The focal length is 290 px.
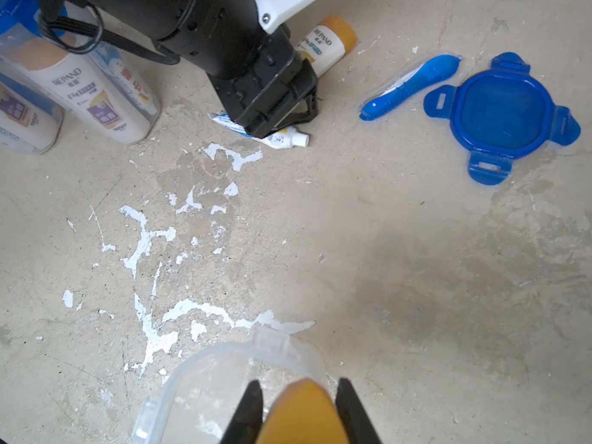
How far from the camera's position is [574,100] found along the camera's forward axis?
0.269 metres

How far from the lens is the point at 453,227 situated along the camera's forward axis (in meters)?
0.254

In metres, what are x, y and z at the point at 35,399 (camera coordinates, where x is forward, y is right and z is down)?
(0.266, -0.244, 0.155)

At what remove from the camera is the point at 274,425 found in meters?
0.072

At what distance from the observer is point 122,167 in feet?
1.044

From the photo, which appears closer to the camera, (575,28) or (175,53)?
(175,53)

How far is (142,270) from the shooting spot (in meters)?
0.284

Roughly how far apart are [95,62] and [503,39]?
15.04 inches

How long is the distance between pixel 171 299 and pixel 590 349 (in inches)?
13.65

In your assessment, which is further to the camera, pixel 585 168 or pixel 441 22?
pixel 441 22

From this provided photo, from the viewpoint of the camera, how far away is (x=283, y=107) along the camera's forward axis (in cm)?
22.5

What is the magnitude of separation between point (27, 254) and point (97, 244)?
0.082m

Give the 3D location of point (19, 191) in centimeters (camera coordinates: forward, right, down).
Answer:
(32.9, -31.4, -3.2)

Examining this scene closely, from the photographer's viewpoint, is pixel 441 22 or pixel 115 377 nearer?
pixel 115 377

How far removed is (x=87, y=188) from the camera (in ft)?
1.041

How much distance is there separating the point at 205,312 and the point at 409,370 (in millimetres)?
181

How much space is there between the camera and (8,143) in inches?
12.34
